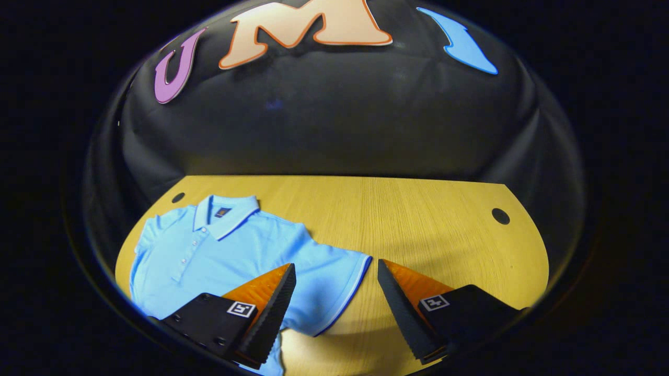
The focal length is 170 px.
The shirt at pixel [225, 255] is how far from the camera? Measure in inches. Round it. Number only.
8

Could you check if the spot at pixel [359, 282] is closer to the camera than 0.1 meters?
no

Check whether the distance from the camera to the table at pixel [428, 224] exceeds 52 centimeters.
no

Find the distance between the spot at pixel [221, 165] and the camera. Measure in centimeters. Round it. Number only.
38

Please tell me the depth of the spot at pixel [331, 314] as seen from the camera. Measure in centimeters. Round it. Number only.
14

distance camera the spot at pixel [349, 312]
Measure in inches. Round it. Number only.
5

